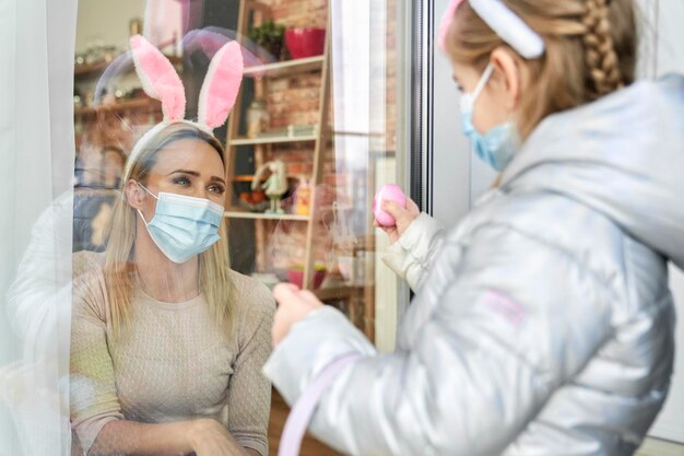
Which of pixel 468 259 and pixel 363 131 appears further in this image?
pixel 363 131

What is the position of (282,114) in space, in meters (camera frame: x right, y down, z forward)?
(-0.15, -0.28, 1.70)

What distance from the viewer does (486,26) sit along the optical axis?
88 cm

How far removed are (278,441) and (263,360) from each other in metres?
0.17

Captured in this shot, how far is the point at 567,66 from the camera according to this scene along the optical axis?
0.83m

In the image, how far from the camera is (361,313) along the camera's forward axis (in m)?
1.72

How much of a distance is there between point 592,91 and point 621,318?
28 centimetres

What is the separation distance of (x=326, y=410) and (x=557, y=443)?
269 mm

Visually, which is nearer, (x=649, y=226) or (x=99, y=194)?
(x=649, y=226)

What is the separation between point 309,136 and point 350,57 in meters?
0.23

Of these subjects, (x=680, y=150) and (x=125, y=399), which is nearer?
(x=680, y=150)

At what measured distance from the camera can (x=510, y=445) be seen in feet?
2.60

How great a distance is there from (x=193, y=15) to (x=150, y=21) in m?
0.10

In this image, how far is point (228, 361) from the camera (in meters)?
1.41

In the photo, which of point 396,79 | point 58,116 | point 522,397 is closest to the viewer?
point 522,397

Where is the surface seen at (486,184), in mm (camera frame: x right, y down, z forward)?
(331, -100, 1562)

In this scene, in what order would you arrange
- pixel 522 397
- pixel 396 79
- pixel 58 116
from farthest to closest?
pixel 396 79 > pixel 58 116 > pixel 522 397

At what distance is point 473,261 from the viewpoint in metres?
0.77

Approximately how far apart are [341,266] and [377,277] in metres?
0.10

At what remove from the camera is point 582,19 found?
82 centimetres

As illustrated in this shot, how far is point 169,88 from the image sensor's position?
130cm

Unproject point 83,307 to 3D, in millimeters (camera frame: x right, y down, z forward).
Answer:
(-479, 148, 1266)

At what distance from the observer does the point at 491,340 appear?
0.72 m
